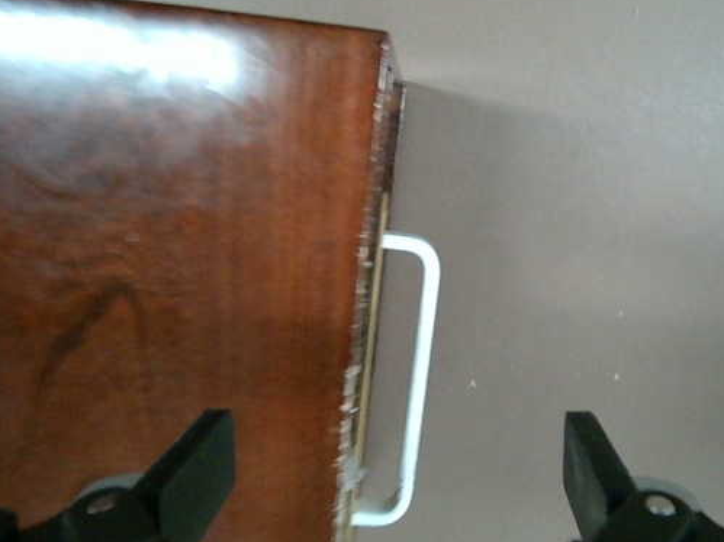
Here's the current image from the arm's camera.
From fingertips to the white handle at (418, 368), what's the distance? Approx. 304mm.
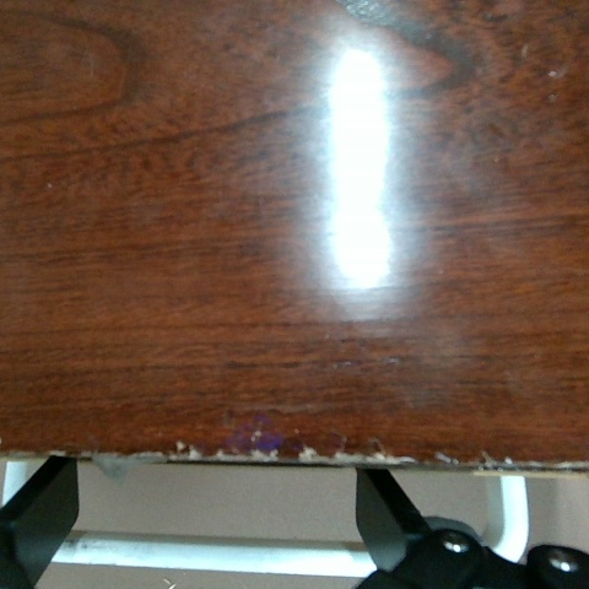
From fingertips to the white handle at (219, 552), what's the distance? Approx. 23mm.
